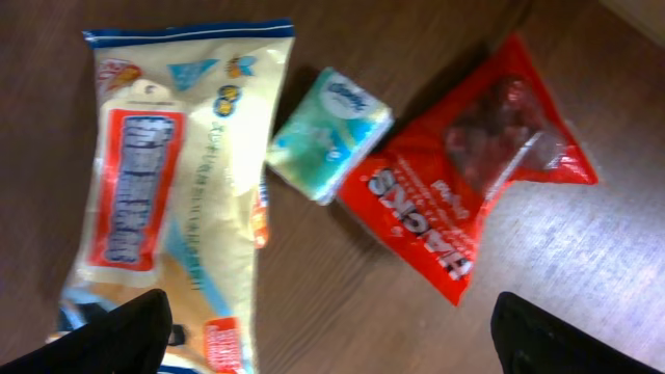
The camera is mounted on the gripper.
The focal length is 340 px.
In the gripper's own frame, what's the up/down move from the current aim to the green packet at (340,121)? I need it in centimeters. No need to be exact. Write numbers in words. two centimetres up
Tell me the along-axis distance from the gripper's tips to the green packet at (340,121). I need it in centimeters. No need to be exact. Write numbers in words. fourteen centimetres
